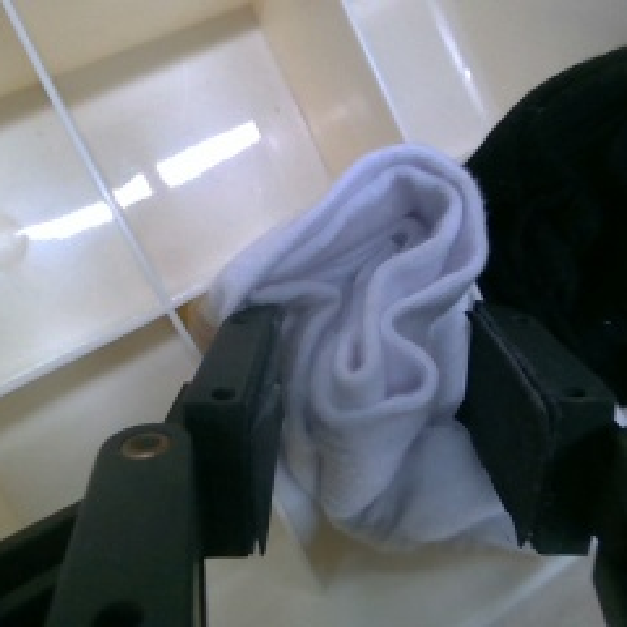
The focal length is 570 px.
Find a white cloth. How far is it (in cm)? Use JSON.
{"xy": [401, 215], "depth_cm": 10.3}
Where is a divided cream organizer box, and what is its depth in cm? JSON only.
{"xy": [37, 152], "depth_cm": 13.7}
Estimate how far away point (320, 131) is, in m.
0.156
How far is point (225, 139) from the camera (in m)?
0.150
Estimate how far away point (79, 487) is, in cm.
14.3
